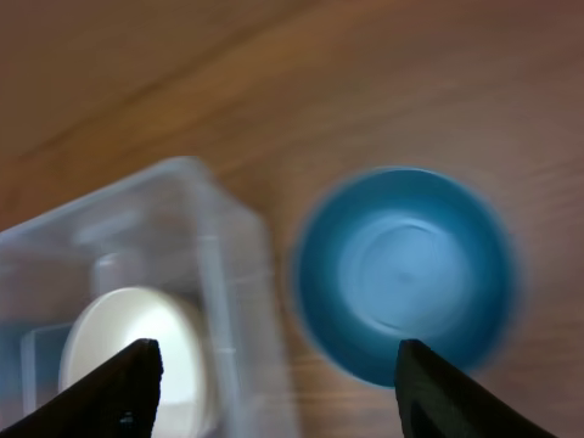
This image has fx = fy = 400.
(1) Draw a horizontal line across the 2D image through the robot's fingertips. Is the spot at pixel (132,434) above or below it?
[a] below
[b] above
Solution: [a]
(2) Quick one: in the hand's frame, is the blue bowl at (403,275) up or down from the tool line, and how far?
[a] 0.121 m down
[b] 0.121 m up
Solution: [a]
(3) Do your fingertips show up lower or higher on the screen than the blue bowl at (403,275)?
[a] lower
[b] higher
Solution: [a]
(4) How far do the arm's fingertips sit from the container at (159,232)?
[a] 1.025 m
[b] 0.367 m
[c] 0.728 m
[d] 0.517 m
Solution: [b]
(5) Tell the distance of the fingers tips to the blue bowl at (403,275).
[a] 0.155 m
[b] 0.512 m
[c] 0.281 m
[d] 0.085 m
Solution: [c]
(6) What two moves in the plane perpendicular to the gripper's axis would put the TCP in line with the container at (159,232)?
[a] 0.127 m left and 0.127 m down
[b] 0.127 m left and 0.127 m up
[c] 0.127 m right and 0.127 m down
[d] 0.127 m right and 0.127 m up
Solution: [a]
